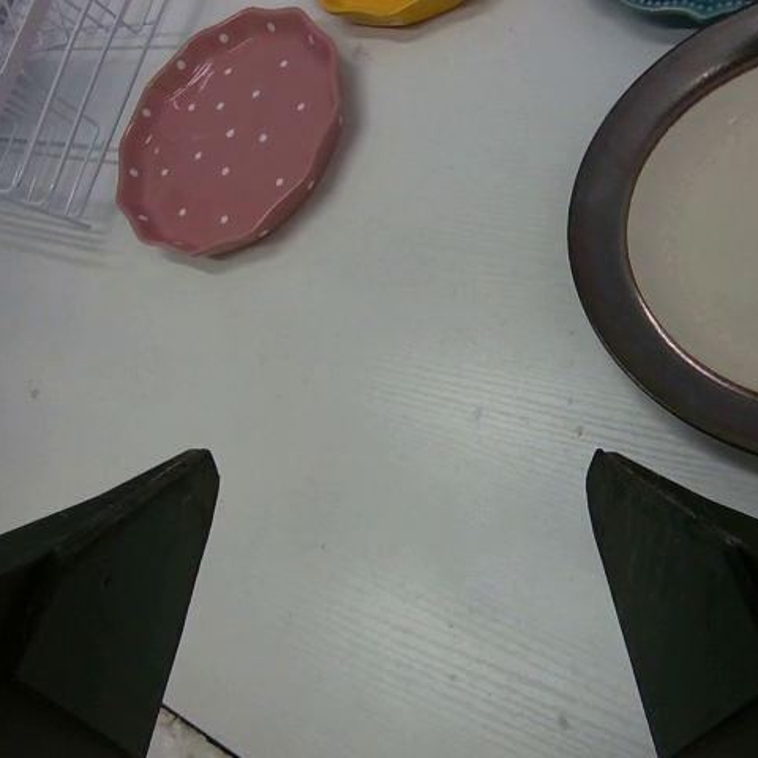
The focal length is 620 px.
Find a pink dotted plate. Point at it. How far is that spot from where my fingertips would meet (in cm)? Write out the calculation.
Where the fingertips would meet: at (397, 463), depth: about 14.9 cm
Pink dotted plate: at (232, 135), depth: about 44.9 cm
Forward = object depth - fingertip depth = 44.9 - 14.9 = 30.0 cm
Right of the fingertips: about -11.9 cm
Down from the fingertips: about -19.6 cm
Straight-line distance = sqrt(forward^2 + right^2 + down^2) = sqrt(30.0^2 + (-11.9)^2 + (-19.6)^2) = 37.8 cm
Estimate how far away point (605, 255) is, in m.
0.294
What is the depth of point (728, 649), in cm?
8.4
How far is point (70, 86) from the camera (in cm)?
57.3
